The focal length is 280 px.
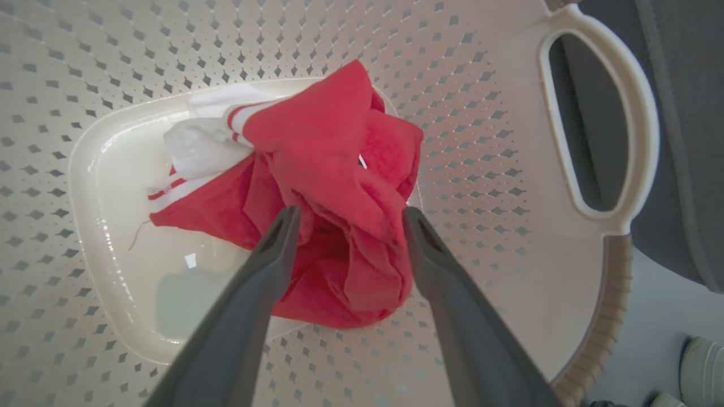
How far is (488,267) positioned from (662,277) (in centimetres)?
44.0

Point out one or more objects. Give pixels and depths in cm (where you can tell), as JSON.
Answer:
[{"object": "clothing", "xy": [334, 153]}, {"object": "basket", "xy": [481, 84], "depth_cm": 17.0}]

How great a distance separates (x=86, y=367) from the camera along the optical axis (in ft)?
0.463

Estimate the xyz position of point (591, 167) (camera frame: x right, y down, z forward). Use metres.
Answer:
(0.267, -0.032, 0.314)

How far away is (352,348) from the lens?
0.560 ft

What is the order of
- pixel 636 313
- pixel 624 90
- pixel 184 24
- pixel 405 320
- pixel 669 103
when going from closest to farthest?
pixel 624 90 → pixel 184 24 → pixel 405 320 → pixel 669 103 → pixel 636 313

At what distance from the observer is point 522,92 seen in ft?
0.500

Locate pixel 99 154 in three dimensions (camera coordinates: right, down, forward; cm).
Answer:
(-17.6, -2.7, 17.8)

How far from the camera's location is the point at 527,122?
0.510 feet

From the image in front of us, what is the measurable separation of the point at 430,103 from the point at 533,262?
12.8 cm

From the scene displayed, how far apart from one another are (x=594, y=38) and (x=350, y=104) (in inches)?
4.48

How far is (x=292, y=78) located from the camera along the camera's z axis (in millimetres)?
212

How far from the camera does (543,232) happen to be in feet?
0.517

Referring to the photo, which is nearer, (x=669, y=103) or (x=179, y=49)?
(x=179, y=49)

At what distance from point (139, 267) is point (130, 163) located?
0.072m

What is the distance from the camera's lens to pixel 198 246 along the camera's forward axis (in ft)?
0.638

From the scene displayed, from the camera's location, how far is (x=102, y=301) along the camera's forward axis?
0.167 m

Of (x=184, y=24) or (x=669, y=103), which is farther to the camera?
(x=669, y=103)
